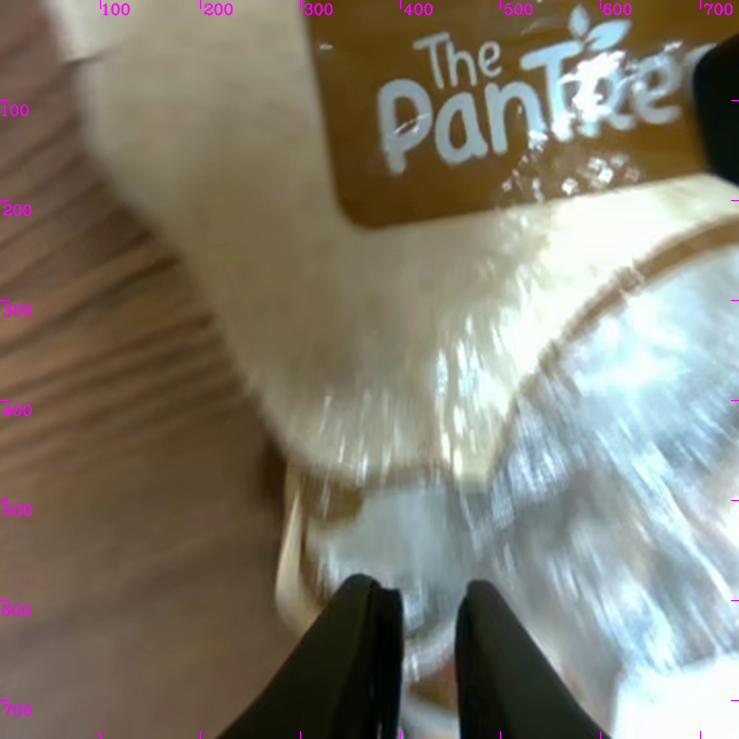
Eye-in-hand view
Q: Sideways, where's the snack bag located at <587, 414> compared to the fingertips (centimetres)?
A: 3.6 centimetres to the right.
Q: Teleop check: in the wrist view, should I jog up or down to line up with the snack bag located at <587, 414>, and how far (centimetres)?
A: 0.1 centimetres up.
